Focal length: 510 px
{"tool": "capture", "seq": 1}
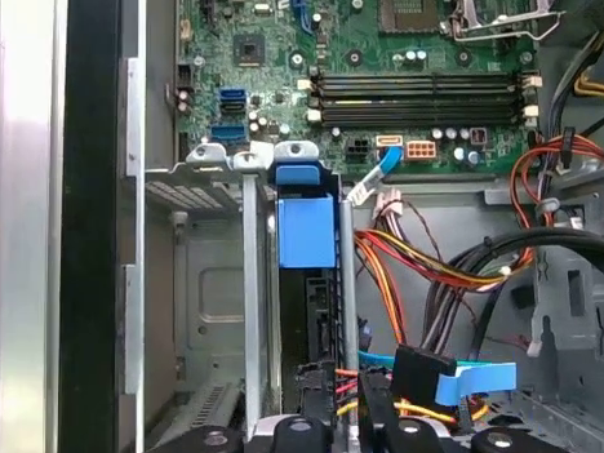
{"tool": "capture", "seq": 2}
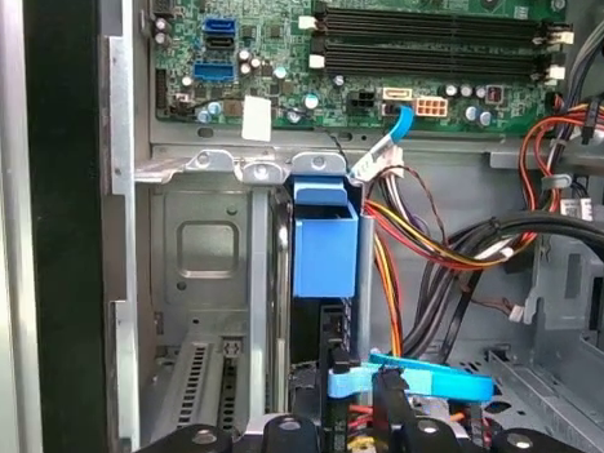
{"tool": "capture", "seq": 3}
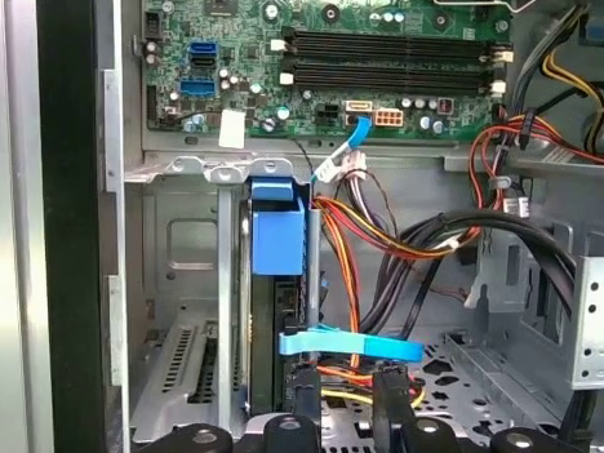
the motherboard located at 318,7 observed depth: 332 millimetres
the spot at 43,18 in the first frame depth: 361 millimetres
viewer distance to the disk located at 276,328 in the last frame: 223 millimetres
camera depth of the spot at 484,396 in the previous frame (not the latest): 178 millimetres
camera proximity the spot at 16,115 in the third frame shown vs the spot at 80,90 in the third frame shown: The spot at 80,90 in the third frame shown
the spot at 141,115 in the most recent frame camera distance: 333 millimetres
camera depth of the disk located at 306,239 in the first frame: 196 millimetres
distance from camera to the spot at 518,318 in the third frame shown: 343 millimetres
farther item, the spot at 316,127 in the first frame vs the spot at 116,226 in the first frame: The spot at 316,127 in the first frame
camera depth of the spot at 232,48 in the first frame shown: 344 millimetres
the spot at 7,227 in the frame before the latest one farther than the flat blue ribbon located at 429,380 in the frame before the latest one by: 139 millimetres
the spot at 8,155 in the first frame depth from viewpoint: 355 millimetres
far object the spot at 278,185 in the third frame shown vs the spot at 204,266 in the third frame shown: The spot at 204,266 in the third frame shown
